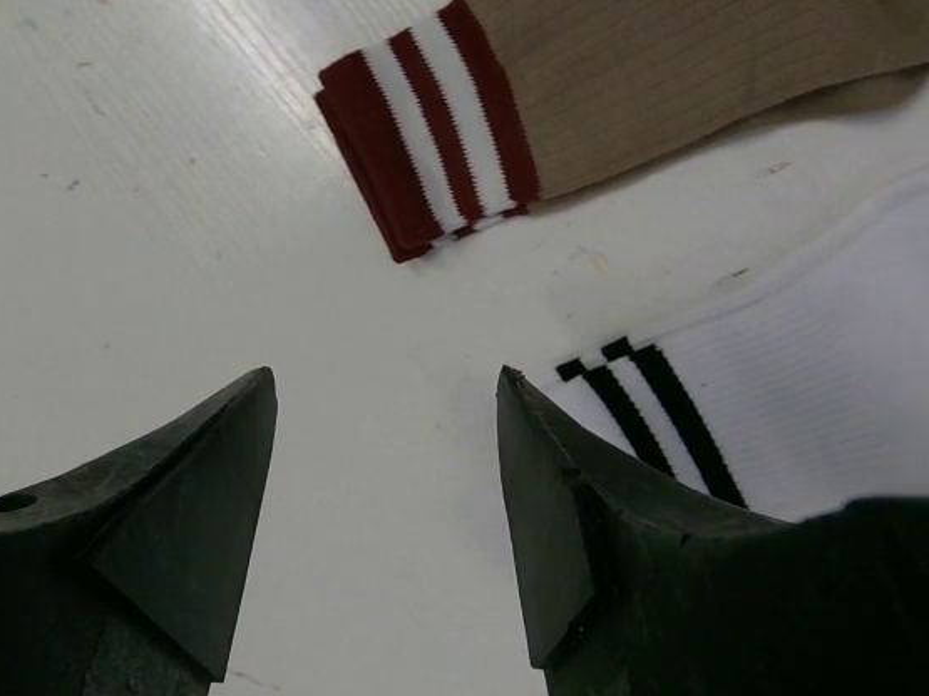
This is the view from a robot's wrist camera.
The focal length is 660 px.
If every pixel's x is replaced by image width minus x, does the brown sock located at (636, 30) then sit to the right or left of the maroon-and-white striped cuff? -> left
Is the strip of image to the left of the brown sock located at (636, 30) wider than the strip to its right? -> yes
